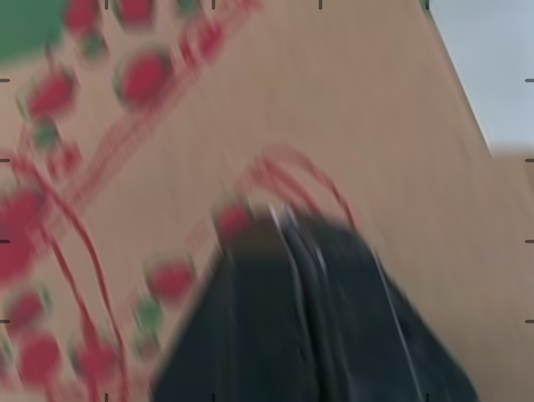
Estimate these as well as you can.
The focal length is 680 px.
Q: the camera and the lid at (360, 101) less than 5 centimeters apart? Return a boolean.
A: False
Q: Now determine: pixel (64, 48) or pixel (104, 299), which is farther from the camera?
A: Pixel (64, 48)
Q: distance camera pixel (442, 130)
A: 10.8 centimeters
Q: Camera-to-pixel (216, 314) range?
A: 7.2 centimeters
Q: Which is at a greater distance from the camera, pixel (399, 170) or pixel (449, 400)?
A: Pixel (399, 170)
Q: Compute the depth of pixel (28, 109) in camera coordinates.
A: 13.0 centimeters
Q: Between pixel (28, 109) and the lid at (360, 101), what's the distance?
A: 6.4 centimeters
